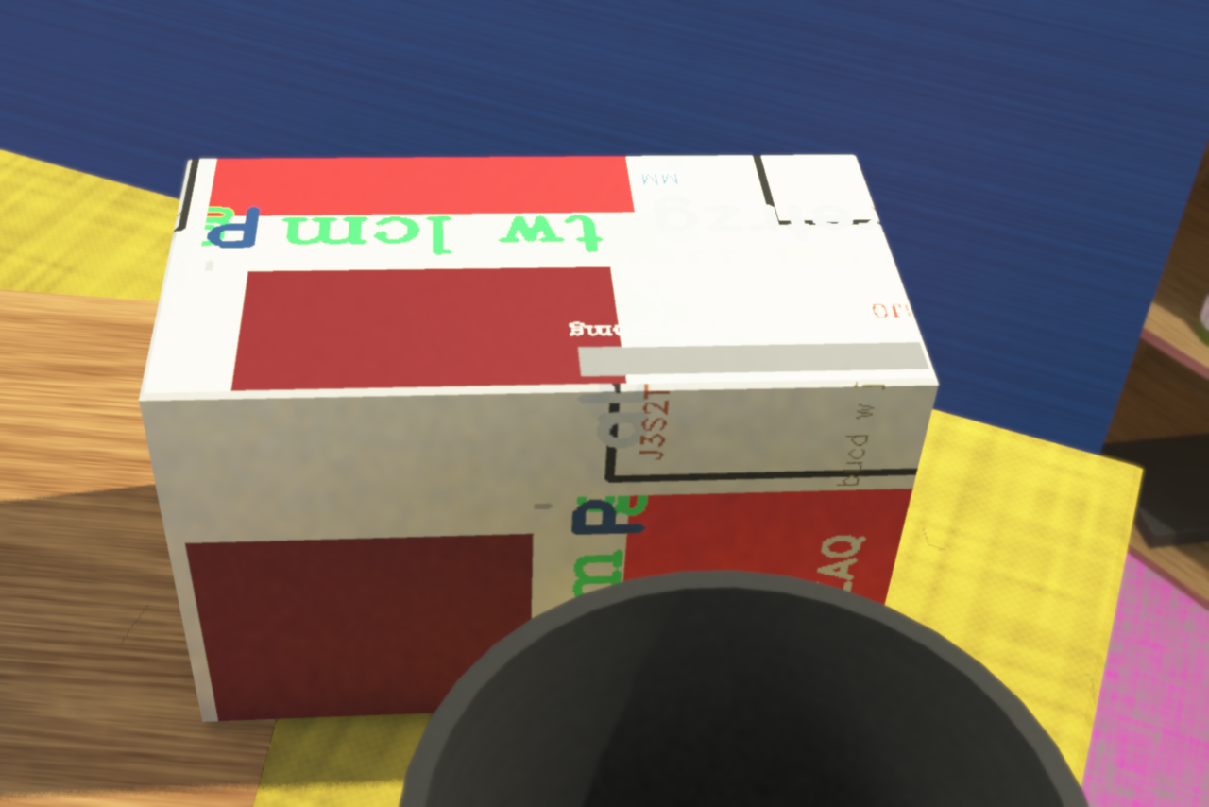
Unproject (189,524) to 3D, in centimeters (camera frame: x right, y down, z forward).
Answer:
(-6.7, 2.0, 25.5)

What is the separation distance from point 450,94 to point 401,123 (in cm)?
3.4

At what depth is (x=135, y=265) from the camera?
39.2 centimetres

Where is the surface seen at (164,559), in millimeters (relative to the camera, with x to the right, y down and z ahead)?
(-88, 31, 319)

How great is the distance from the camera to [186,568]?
0.262 meters

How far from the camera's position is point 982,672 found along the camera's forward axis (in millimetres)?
198

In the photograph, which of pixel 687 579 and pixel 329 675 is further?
pixel 329 675

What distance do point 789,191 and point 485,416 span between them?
7.7cm

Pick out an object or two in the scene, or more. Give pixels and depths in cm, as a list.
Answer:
- box [511,403]: 24.4 cm

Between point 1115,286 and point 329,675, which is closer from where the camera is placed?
point 329,675

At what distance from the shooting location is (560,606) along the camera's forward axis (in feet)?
0.666

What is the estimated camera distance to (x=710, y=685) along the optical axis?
0.216m

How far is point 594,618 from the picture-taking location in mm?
204

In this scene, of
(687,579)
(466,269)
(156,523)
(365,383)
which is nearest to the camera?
(687,579)

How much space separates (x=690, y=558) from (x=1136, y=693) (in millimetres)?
1243

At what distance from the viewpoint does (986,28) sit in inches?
24.44

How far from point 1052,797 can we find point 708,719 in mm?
51

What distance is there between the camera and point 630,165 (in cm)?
29.0
